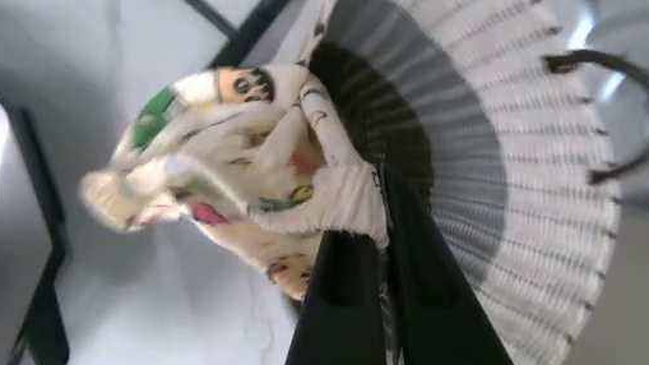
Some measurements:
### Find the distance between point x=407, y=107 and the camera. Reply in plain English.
In this image, the depth of point x=407, y=107 is roughly 25.4 in.

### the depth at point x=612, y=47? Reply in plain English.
Looking through the camera, point x=612, y=47 is about 39.3 in away.

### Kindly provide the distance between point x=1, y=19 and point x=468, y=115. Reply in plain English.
The distance of point x=1, y=19 from point x=468, y=115 is about 25.8 in.

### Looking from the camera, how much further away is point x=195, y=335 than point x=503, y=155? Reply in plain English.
The depth offset of point x=195, y=335 relative to point x=503, y=155 is 7.9 in.

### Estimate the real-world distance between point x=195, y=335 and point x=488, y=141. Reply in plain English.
The direct distance between point x=195, y=335 and point x=488, y=141 works out to 23.0 in.

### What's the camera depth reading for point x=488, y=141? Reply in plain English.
Along the camera's viewing axis, point x=488, y=141 is 21.4 in out.

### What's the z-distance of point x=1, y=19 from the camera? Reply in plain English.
From where the picture was taken, point x=1, y=19 is about 23.0 in away.

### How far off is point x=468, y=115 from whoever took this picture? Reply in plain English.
The camera depth at point x=468, y=115 is 21.6 in.

